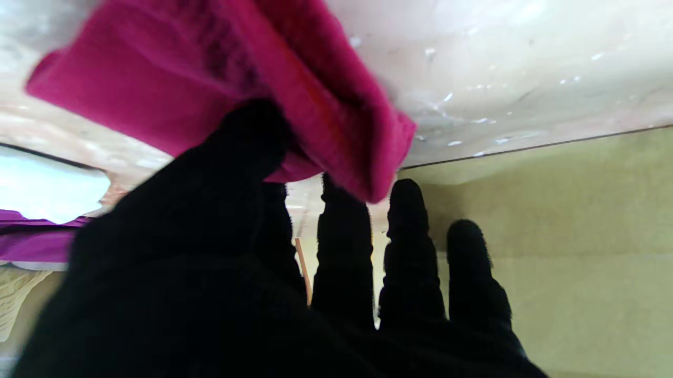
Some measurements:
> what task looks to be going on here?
handling a piece of cloth
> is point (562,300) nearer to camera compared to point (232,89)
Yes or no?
no
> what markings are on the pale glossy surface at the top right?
small white specks
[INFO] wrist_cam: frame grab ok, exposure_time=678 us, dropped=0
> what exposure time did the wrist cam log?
The logged exposure time is 678 us.
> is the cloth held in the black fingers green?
No, it's a magenta pink.
